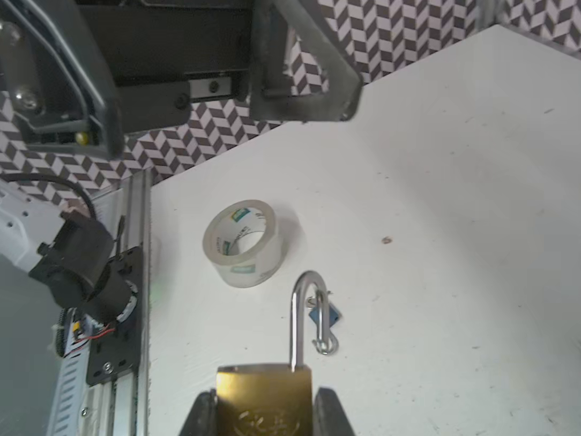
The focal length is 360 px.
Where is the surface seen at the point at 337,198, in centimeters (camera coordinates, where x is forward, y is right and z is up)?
(51.6, 6.5, 2.5)

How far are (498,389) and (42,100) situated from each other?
374 millimetres

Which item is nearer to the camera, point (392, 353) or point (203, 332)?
point (392, 353)

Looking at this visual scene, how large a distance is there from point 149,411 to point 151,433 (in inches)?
0.88

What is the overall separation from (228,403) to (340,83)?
3.91 inches

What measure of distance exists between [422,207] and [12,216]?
46.9 cm

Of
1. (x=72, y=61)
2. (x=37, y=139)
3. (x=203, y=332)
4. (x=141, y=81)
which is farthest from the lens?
(x=203, y=332)

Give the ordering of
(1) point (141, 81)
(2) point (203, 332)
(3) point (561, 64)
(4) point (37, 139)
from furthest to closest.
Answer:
(3) point (561, 64)
(2) point (203, 332)
(1) point (141, 81)
(4) point (37, 139)

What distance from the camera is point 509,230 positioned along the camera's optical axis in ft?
1.362

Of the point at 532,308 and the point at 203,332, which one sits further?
the point at 203,332

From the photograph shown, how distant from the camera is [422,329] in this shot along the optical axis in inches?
14.59

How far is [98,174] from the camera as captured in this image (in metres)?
0.703

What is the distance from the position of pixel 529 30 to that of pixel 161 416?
0.815m

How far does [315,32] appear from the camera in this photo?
0.128 meters

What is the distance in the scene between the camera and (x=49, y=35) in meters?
0.096

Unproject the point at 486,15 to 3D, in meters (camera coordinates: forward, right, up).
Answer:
(0.721, 0.368, 0.364)

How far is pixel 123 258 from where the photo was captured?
0.530 m

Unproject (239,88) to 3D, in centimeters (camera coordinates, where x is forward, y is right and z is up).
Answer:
(18.9, -2.7, 6.5)

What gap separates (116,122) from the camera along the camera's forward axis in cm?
8.8

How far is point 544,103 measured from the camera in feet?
1.731

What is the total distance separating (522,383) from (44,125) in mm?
380

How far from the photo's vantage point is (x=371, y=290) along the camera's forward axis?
41.2 centimetres

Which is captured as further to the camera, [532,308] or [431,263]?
[431,263]
